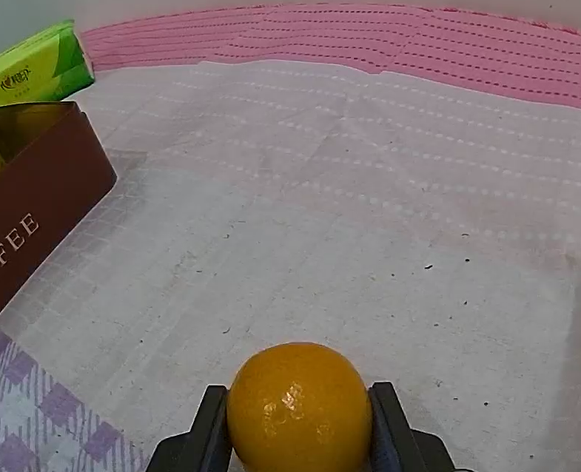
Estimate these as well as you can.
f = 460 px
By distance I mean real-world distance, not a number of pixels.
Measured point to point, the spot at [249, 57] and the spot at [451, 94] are 16 cm apart.
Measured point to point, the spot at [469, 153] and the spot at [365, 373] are 12 cm apart.
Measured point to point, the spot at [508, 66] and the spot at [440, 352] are 22 cm apart.
